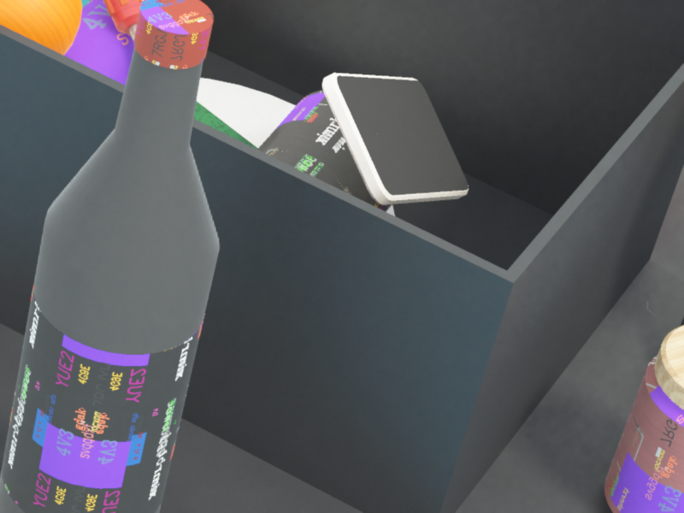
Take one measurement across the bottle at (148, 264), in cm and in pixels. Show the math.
Real size ~ 7.5 cm
Endpoints: (40, 246), (212, 276)
Size in pixels = sqrt((212 - 40)**2 + (276 - 246)**2) = 175 px
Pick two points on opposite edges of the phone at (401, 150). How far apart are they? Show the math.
Real size ~ 7.2 cm
Endpoints: (367, 75), (424, 201)
Size in pixels = sqrt((424 - 367)**2 + (201 - 75)**2) = 138 px
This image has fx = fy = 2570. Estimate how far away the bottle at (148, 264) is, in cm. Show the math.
Distance = focal length * real size / size in pixels = 2570 * 7.5 / 175 = 110.1 cm
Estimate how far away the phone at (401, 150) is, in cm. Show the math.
Distance = focal length * real size / size in pixels = 2570 * 7.2 / 138 = 134.1 cm
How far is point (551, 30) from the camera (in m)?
1.44
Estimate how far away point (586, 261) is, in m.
1.31
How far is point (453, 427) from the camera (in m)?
1.22
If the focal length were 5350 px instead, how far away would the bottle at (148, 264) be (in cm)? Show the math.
Distance = focal length * real size / size in pixels = 5350 * 7.5 / 175 = 229.3 cm
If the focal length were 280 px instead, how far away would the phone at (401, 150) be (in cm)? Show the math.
Distance = focal length * real size / size in pixels = 280 * 7.2 / 138 = 14.6 cm
